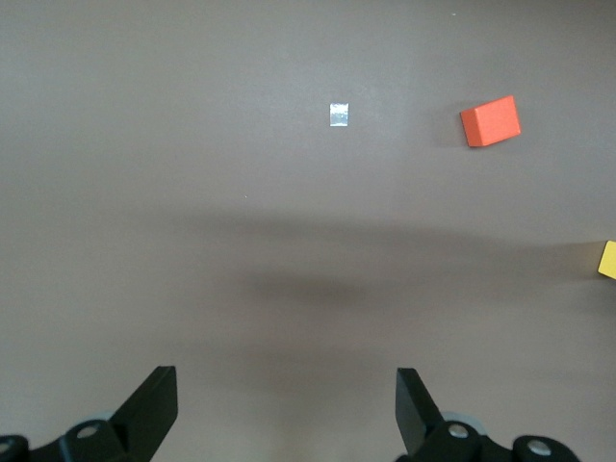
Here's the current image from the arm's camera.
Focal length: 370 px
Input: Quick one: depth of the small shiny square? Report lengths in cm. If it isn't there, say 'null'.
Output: 50.4 centimetres
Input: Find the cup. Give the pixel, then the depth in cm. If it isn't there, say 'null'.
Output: null
